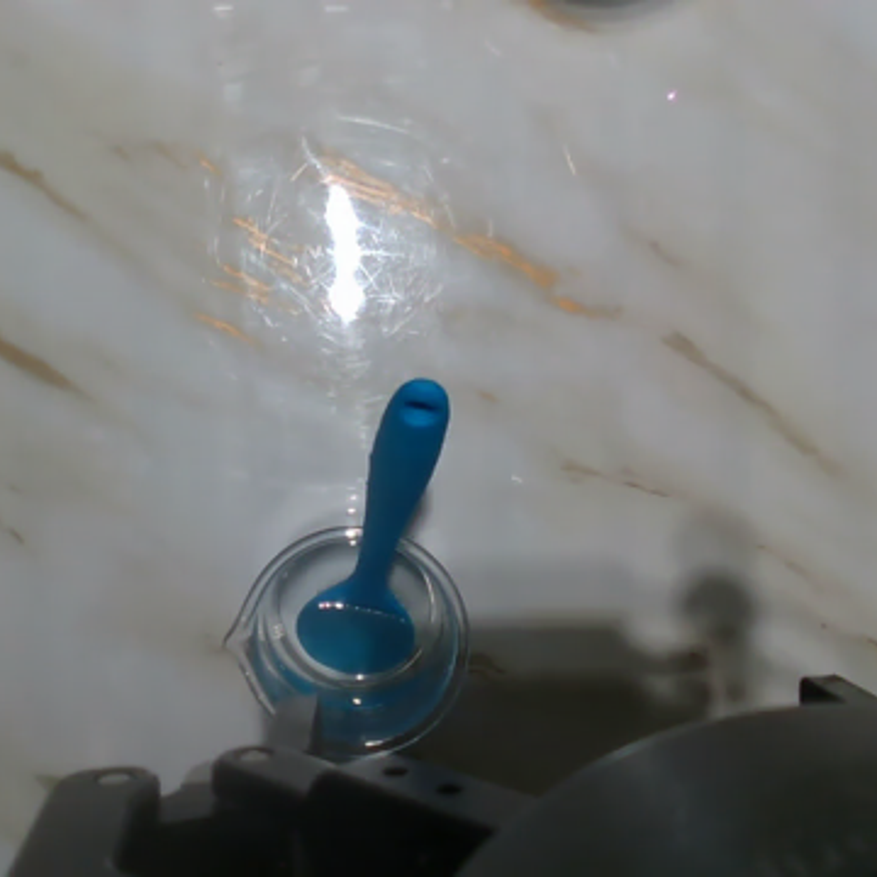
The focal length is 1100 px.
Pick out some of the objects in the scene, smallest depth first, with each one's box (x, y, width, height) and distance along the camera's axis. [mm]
blue spoon: [297, 378, 151, 297]; 399 mm
clear glass beaker: [224, 526, 244, 232]; 406 mm

